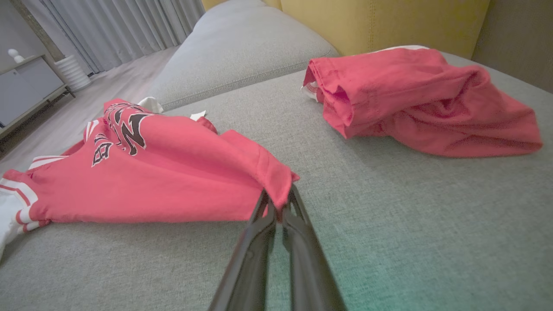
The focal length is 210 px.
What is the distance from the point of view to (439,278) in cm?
11.2

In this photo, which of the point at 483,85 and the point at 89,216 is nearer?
the point at 483,85

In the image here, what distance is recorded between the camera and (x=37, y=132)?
1.76 m

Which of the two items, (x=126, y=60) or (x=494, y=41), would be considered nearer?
(x=494, y=41)

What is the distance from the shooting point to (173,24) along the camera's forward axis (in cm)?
285.8

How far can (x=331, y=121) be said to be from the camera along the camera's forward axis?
196 mm

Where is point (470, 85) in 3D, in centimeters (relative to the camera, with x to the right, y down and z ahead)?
(12.2, -5.6, 12.9)

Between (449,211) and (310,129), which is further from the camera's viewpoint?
(310,129)

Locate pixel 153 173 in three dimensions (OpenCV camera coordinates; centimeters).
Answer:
(-10.6, 0.0, 18.1)

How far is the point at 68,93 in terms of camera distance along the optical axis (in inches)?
98.81

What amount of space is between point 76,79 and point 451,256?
11.895 ft

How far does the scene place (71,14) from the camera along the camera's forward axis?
8.490 ft

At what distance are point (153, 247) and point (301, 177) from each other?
129 millimetres

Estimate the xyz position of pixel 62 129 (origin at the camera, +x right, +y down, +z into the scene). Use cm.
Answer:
(-171.3, -35.2, 163.8)

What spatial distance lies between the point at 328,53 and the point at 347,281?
0.56 m

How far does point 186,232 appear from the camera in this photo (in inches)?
6.58

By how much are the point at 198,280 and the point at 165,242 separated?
0.04m

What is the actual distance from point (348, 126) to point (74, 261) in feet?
0.80

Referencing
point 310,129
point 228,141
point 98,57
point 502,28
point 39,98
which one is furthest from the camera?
point 98,57

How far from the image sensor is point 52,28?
2.52m

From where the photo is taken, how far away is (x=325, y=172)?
0.588 feet

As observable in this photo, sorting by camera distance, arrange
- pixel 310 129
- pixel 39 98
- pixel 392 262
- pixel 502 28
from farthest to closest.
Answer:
pixel 39 98
pixel 502 28
pixel 310 129
pixel 392 262

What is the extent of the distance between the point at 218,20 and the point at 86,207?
1314 millimetres
